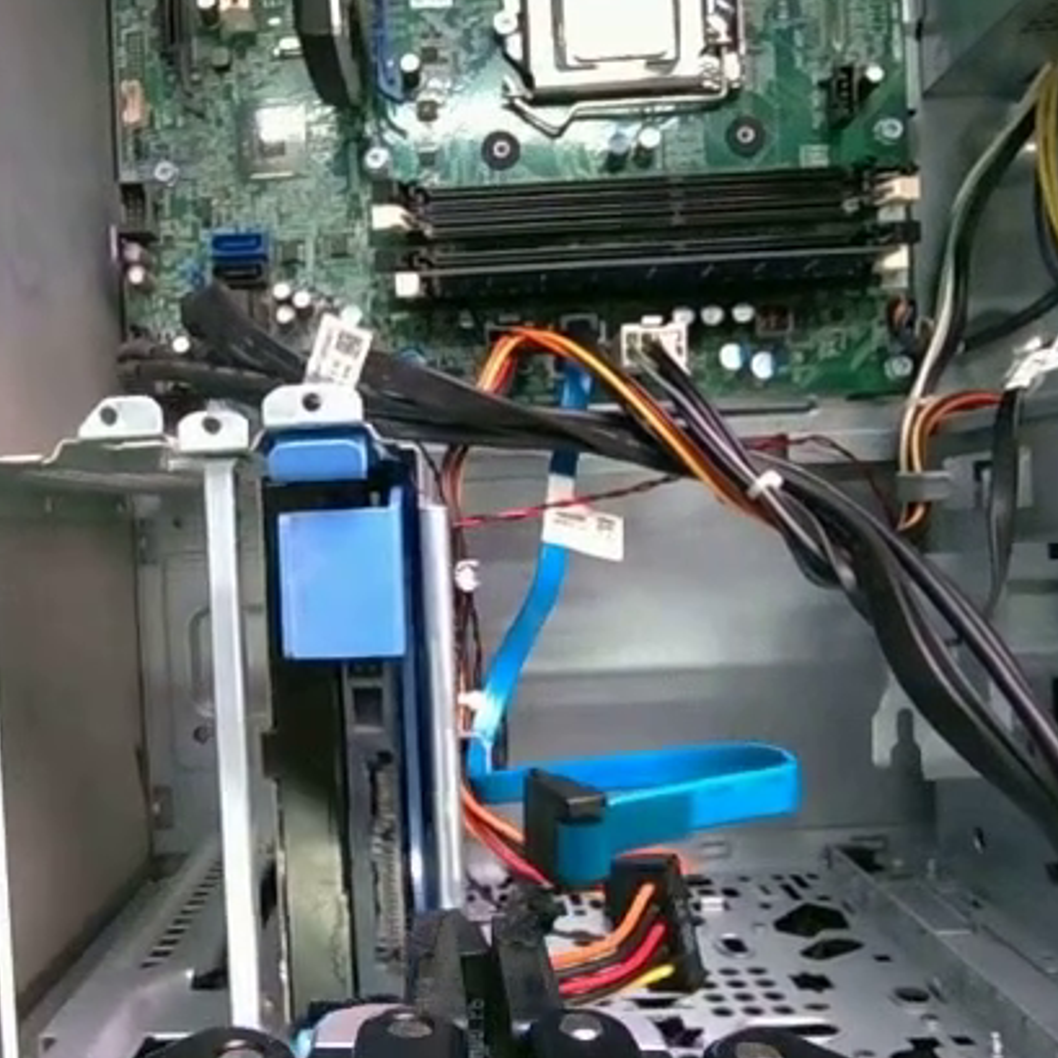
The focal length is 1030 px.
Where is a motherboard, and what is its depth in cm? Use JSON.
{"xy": [616, 135], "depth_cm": 30.8}
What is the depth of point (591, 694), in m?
0.337
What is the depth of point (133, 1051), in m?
0.196
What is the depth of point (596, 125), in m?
0.313
